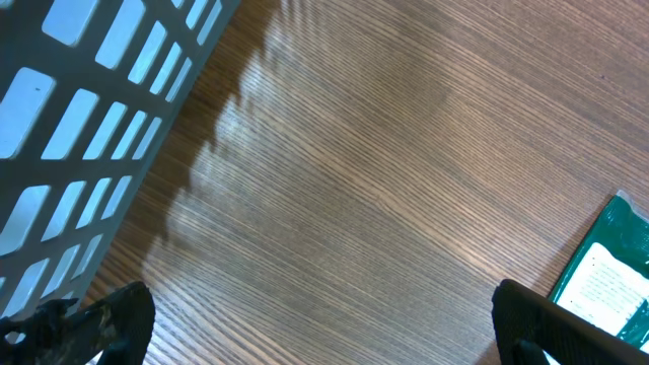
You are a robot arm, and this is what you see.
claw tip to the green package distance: 24.8 cm
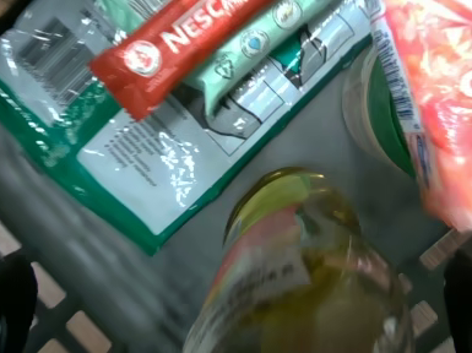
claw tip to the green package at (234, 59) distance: 9.8 cm
